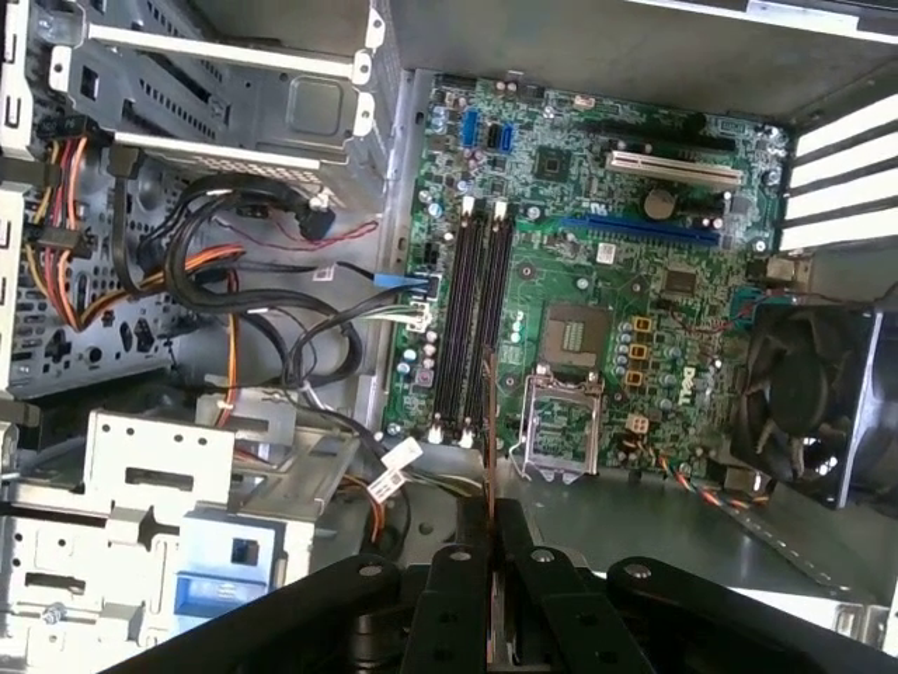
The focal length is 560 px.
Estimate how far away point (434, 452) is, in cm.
38.3
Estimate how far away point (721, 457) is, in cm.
36.7
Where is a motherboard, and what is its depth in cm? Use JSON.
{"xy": [591, 238], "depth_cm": 36.9}
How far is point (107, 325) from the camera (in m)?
0.294
